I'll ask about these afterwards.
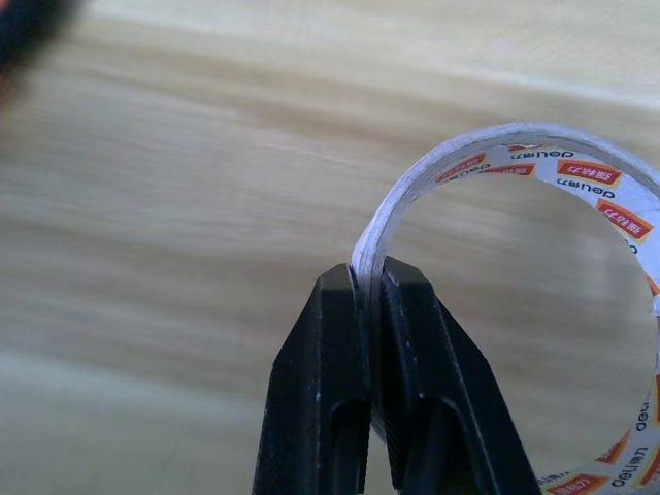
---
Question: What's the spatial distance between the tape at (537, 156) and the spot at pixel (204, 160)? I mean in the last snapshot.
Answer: The distance is about 10.7 cm.

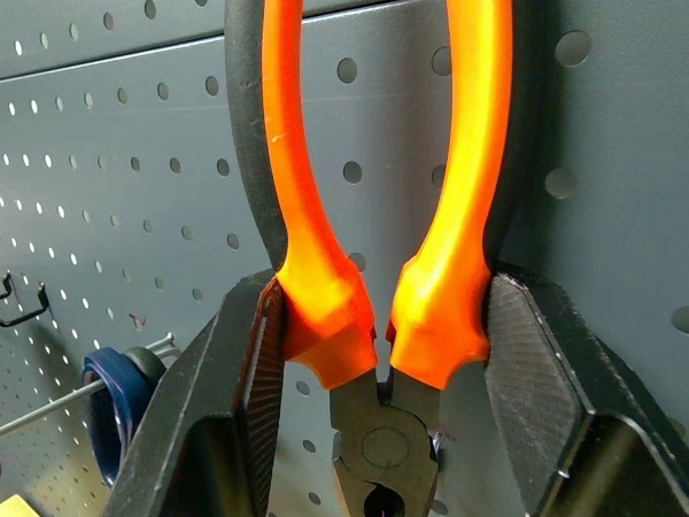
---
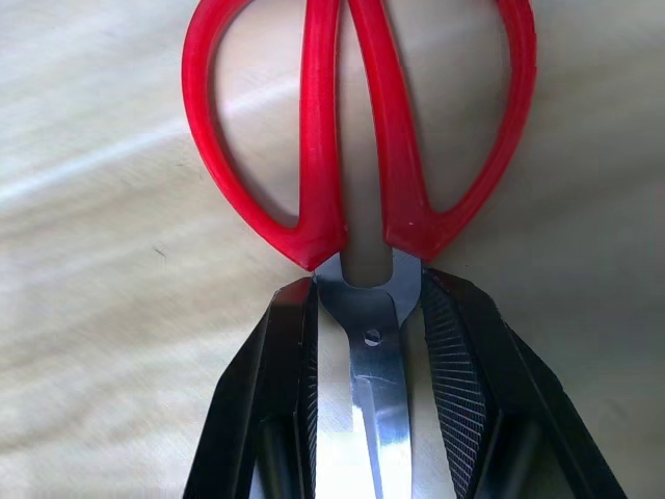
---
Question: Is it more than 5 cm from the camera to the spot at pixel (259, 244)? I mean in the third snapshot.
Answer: Yes

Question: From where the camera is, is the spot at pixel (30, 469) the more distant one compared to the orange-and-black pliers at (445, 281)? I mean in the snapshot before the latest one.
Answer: Yes

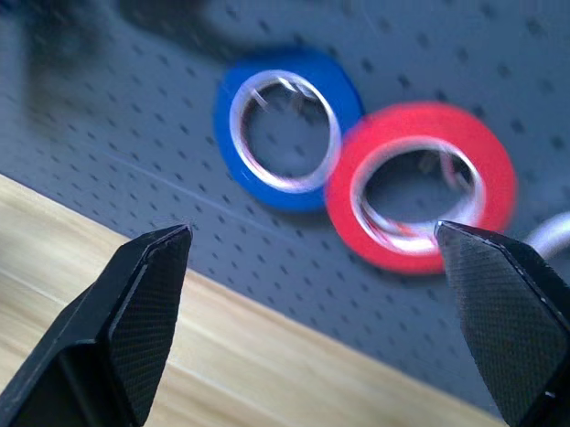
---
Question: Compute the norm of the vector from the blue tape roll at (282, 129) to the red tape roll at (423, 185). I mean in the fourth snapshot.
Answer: My estimate is 9.2 cm.

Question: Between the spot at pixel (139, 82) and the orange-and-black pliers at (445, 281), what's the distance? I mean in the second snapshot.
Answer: Around 13.1 cm.

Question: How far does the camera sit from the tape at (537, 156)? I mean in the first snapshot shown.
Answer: Roughly 10.8 cm from the viewpoint.

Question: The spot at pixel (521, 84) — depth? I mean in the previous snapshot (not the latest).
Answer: It's 10.1 cm away.

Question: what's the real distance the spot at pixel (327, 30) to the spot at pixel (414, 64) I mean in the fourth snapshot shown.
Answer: They're about 4.9 cm apart.

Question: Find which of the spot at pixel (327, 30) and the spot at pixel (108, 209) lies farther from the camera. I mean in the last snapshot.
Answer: The spot at pixel (108, 209), I'd say.

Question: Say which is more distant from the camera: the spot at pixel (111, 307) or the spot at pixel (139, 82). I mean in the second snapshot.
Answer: The spot at pixel (111, 307), it's more distant.

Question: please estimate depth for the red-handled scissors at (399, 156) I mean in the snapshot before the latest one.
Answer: It's about 10.7 cm away.

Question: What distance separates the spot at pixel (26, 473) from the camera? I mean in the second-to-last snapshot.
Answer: Looks like 12.5 cm.

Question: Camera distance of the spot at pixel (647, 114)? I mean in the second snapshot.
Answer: Estimated at 8.3 cm.

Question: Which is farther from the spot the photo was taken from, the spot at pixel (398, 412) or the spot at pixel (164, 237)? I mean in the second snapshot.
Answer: Probably the spot at pixel (164, 237).

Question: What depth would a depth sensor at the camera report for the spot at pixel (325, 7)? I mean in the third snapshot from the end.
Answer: I'd estimate 10.8 cm.

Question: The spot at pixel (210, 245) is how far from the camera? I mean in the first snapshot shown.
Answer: Maybe 13.7 cm.

